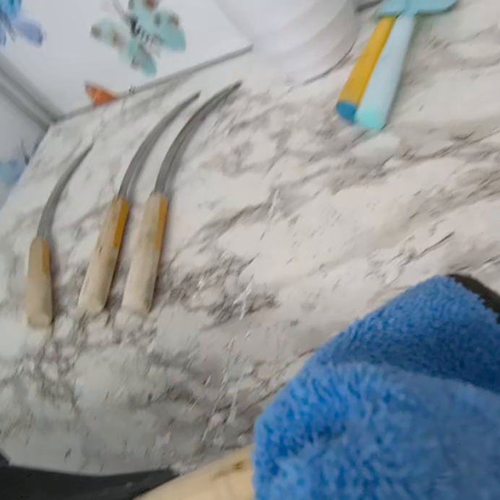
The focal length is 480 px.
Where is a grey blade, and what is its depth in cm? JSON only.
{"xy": [216, 101], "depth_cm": 55.7}
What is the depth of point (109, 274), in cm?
47.4
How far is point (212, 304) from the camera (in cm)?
39.9
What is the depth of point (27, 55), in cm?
72.8
